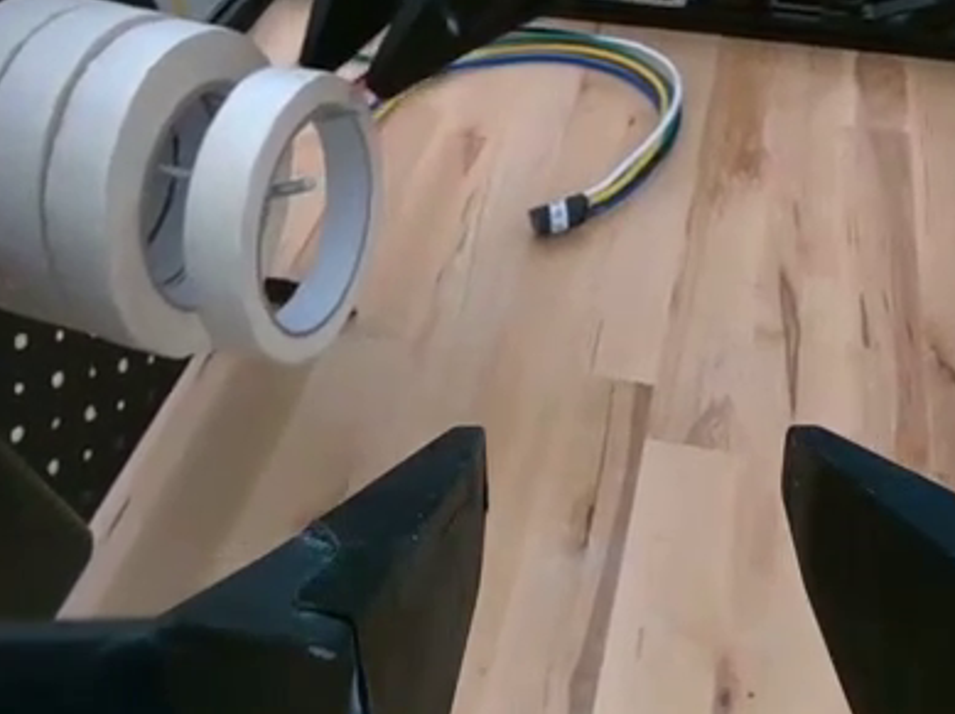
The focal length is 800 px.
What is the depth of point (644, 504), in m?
0.369
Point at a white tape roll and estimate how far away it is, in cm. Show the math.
Location: (288, 99)
Opposite edges: (259, 355), (306, 72)
Apparent span = sqrt((306 - 259)^2 + (355 - 72)^2) = 287 px
Real span: about 9.6 cm
Depth = focal length * real span / apparent span = 800 * 9.6 / 287 = 26.8 cm
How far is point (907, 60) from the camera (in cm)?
57.8
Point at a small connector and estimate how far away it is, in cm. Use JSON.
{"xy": [560, 214], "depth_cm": 46.8}
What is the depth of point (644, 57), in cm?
57.5
